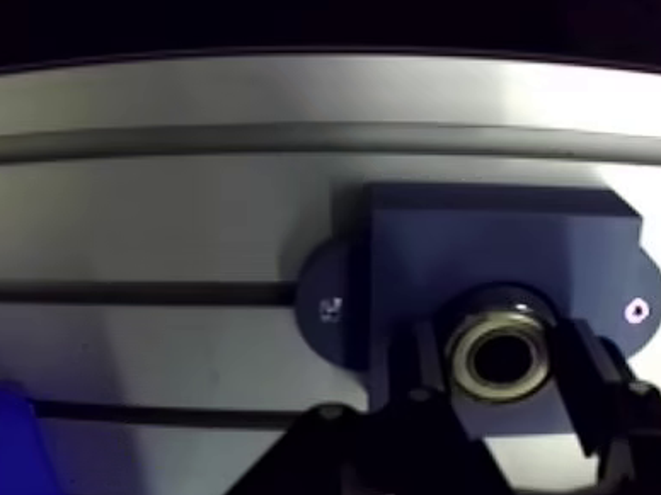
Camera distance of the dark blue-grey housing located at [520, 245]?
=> Depth: 0.169 m.
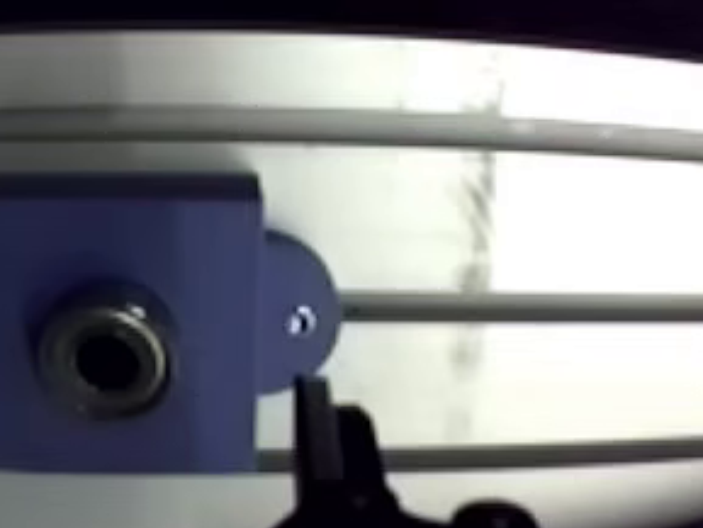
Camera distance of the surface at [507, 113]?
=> Depth: 0.244 m.
